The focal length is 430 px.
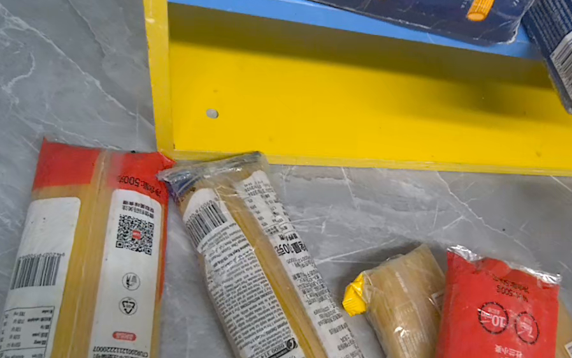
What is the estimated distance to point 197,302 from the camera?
0.303 m

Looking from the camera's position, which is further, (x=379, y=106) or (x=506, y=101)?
(x=506, y=101)

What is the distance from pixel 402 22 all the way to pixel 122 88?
239mm

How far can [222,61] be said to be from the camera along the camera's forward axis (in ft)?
1.354

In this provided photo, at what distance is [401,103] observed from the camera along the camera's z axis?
0.434 meters

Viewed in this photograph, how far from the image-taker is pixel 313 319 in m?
0.275

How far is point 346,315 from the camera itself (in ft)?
1.044

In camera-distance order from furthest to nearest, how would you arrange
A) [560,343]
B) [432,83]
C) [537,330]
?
[432,83] > [560,343] > [537,330]

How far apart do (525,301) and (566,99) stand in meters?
0.128

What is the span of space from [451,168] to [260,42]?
8.46 inches

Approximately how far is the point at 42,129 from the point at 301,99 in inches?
8.11

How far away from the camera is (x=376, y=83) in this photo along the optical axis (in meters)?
0.440

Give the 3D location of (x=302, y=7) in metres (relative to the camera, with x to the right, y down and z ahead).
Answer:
(0.011, -0.087, 0.261)

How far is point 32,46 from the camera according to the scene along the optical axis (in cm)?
39.5

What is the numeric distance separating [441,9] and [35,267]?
0.905 ft

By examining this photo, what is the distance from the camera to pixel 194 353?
0.283 meters

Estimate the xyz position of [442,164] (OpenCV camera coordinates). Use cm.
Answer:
(15.3, -1.2, 41.0)

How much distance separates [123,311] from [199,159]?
0.450 ft

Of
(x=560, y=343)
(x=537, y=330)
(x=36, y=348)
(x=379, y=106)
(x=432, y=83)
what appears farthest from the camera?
(x=432, y=83)

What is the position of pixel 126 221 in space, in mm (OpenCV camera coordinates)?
(-103, 29, 295)

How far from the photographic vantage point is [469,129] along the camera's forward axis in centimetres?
43.9

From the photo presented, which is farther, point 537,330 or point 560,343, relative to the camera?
point 560,343

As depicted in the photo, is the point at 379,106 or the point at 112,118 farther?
the point at 379,106
